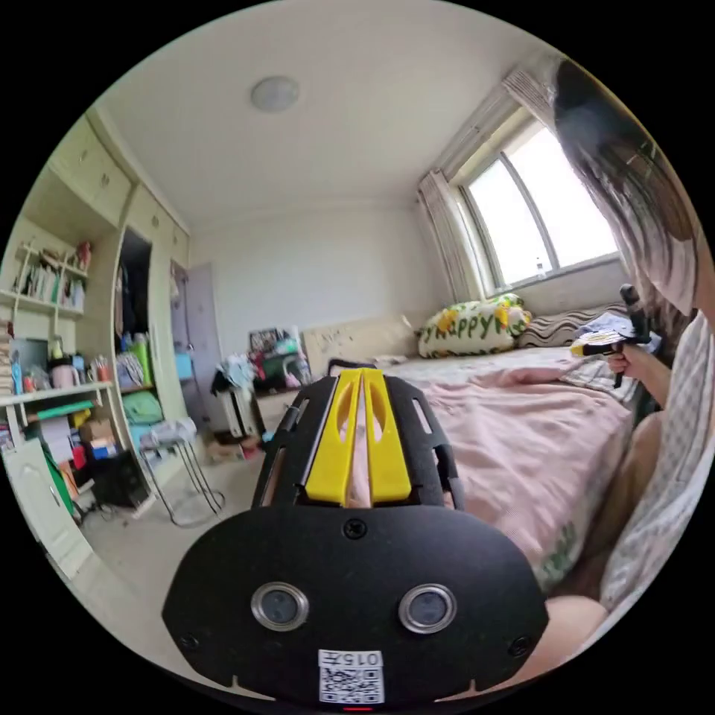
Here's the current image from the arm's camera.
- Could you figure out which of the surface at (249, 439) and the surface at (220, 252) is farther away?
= surface at (220, 252)
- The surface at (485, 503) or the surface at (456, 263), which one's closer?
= surface at (485, 503)
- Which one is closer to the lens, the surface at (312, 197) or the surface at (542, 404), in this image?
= surface at (542, 404)
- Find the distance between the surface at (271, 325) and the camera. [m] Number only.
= 2.51
